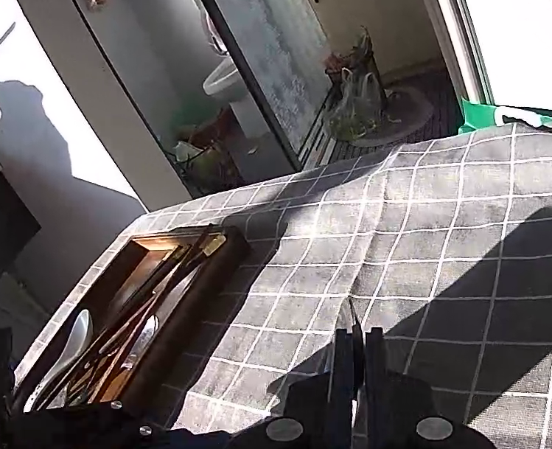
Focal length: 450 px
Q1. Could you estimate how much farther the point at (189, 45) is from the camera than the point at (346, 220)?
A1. 229.6cm

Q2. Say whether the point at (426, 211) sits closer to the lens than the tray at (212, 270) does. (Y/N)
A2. Y

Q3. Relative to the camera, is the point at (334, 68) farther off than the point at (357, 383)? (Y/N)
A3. Y

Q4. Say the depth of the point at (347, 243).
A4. 36.2cm

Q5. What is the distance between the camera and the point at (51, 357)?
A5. 42.7cm

